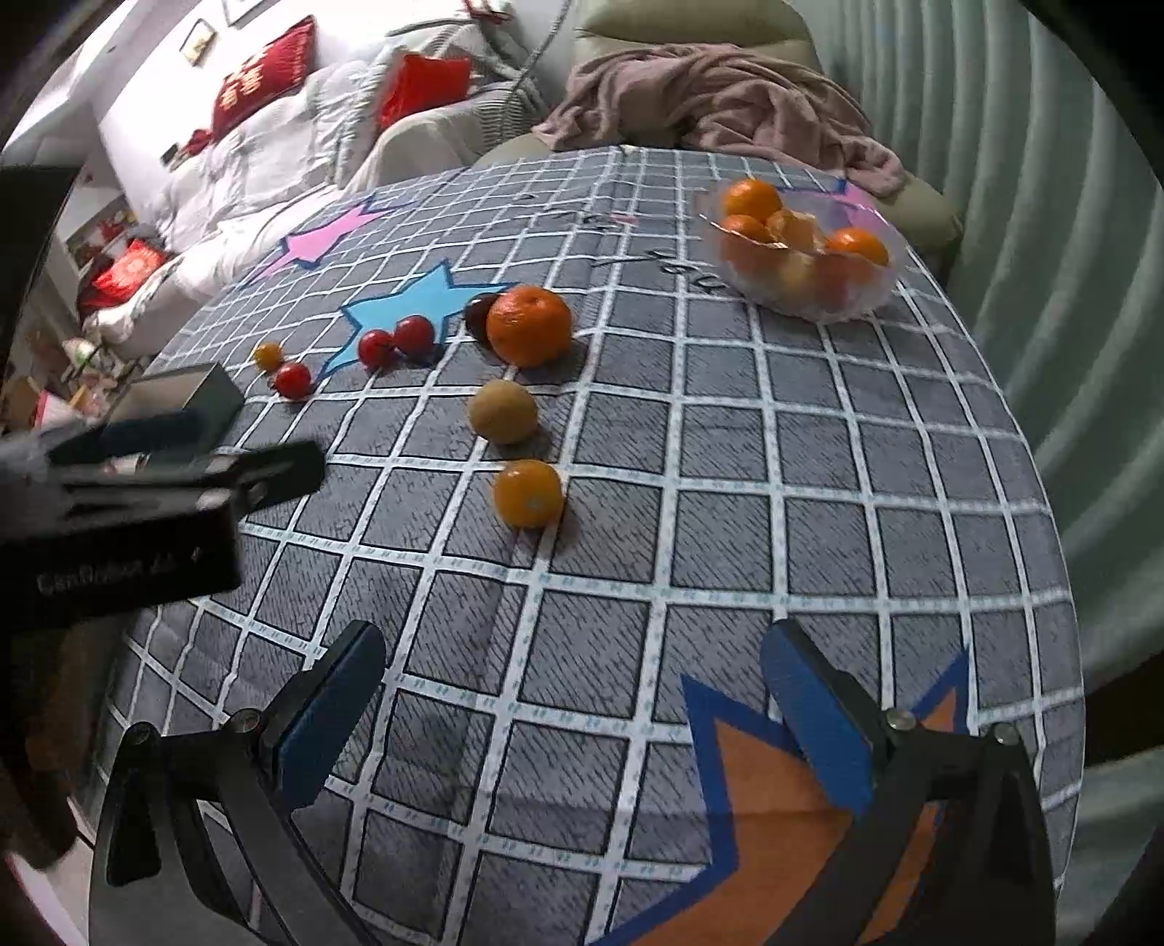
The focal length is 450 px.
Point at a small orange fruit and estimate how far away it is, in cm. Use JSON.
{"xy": [527, 487], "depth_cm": 14.2}
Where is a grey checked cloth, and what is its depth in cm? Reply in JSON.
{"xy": [754, 464], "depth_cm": 15.7}
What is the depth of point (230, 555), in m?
0.073
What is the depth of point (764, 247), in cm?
17.2
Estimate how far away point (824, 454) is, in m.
0.155
